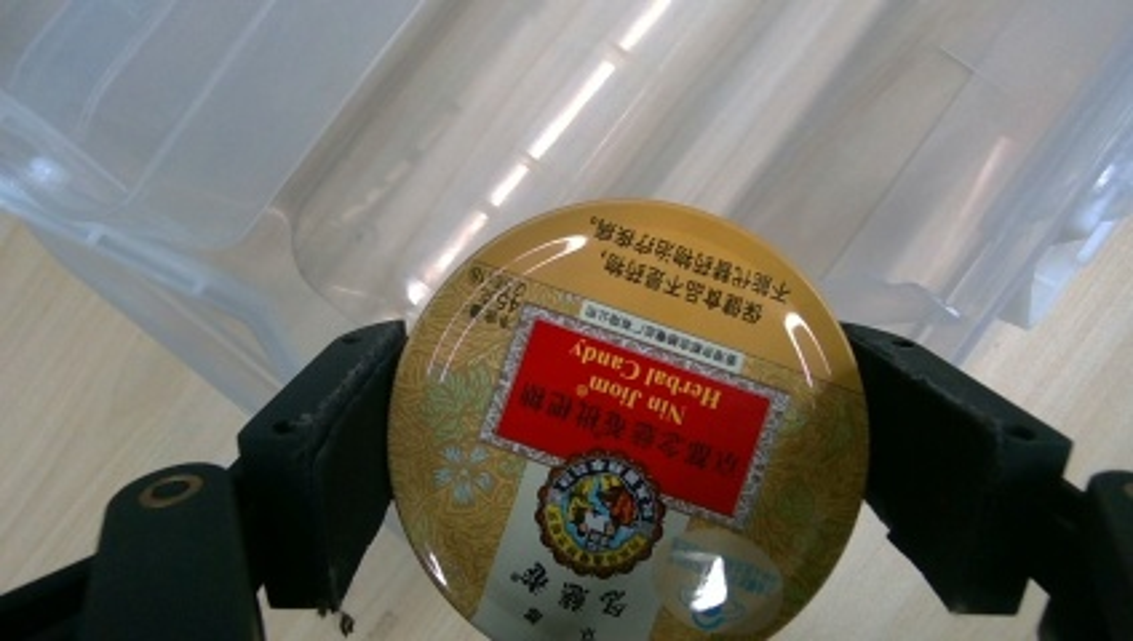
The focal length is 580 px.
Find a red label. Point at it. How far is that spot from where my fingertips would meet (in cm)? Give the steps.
Where the fingertips would meet: at (616, 359), depth ≈ 11.4 cm
Red label: at (599, 396), depth ≈ 8.0 cm
Ahead = object depth - fingertip depth = 8.0 - 11.4 = -3.4 cm
Right of the fingertips ≈ -0.5 cm
Down from the fingertips ≈ 0.3 cm
Total distance = √(ahead² + right² + down²) = √((-3.4)² + (-0.5)² + 0.3²) = 3.4 cm
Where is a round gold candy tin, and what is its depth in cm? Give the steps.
Position in the image: (631, 436)
Opposite edges: (391, 420), (864, 420)
Size in pixels = 864 - 391 = 473 px
Real size ≈ 6.6 cm
Distance = focal length · real size / size in pixels = 580 · 6.6 / 473 = 8.1 cm
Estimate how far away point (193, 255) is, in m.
0.221
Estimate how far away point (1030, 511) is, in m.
0.067
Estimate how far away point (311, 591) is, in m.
0.069
